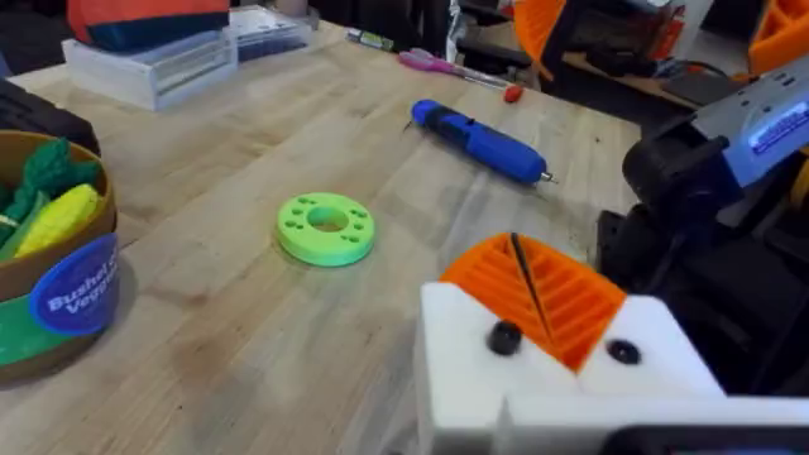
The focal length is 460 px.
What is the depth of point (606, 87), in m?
1.702
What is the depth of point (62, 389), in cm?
27.2
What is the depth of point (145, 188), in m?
0.431
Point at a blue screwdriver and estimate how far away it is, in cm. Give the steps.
Pixel: (480, 137)
Endpoints: (411, 108), (553, 179)
Size in the image = √((553 − 411)² + (179 − 108)²) = 159 px
Physical size ≈ 21.8 cm
Distance from the camera = focal length × physical size / size in the image = 460 × 21.8 / 159 = 63.1 cm
